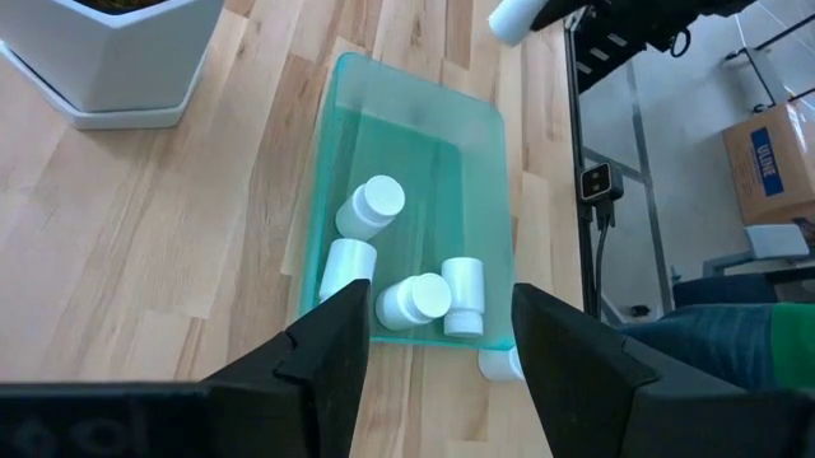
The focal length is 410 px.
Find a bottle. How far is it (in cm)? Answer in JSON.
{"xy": [372, 208], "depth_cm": 32.8}
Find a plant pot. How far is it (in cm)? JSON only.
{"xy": [111, 65], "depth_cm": 24.9}
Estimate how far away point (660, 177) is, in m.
2.459
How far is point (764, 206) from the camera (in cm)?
265.2
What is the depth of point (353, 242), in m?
0.346
